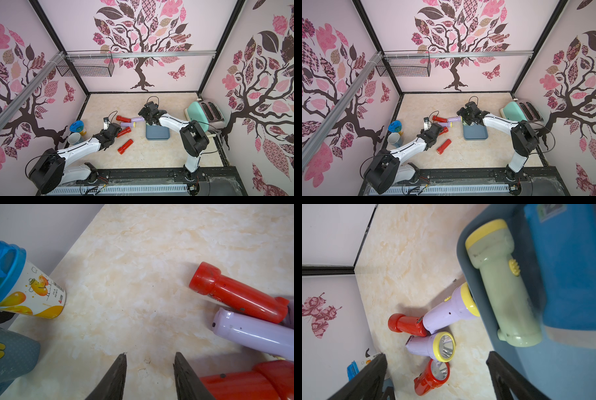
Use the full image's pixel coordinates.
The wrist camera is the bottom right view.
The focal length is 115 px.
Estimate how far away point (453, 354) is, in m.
0.205
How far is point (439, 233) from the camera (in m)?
0.211
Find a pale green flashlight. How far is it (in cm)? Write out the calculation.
Pixel: (502, 291)
Edge pixels: (483, 225), (525, 346)
Span in the image = √((525 − 483)² + (346 − 225)²) = 128 px
Actual span ≈ 12.2 cm
Distance = focal length × actual span ÷ span in the image = 115 × 12.2 ÷ 128 = 11.0 cm
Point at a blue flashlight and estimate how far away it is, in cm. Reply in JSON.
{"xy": [564, 267], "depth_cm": 8.7}
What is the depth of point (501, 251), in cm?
11.4
